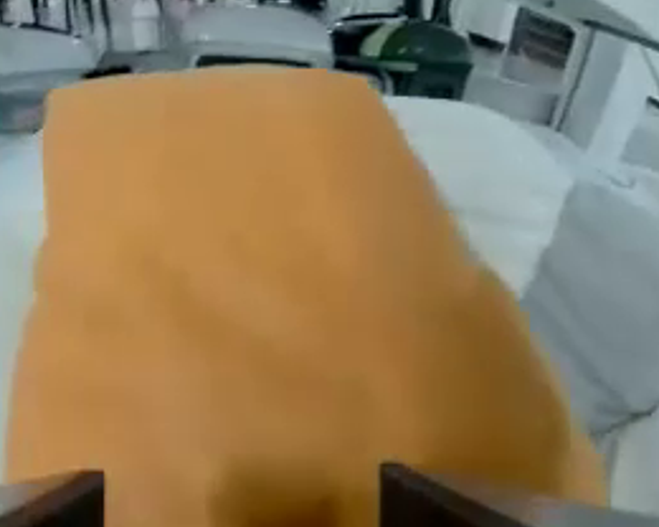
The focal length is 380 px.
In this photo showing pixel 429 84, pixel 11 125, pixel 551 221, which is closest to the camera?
pixel 551 221

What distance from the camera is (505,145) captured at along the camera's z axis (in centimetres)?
48.8

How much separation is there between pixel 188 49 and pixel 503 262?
0.652 m

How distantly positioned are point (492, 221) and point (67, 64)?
900 mm

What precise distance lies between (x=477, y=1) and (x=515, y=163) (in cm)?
347.6

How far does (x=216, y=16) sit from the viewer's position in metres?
0.651

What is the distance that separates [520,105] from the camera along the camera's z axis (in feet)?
4.390

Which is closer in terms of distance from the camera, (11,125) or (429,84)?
(11,125)

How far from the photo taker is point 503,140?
1.609ft

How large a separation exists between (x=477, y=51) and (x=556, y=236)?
127.23 inches

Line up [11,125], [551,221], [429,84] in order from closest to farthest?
[551,221] → [11,125] → [429,84]

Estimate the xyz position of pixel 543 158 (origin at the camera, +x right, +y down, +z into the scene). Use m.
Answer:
(0.286, -0.139, 0.487)

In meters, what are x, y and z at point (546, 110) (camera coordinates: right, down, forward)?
(0.838, -0.580, 1.372)

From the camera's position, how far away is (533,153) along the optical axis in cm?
48.8

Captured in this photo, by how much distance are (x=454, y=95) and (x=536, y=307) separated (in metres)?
0.676

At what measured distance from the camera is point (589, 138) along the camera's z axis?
1.303m

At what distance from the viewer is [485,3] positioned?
116.98 inches

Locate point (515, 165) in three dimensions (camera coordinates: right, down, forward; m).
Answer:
(0.240, -0.124, 0.478)

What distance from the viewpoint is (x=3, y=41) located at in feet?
1.779

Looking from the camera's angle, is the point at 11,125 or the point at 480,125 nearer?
the point at 480,125

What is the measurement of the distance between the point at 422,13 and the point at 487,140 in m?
2.804

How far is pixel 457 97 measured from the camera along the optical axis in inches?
37.10
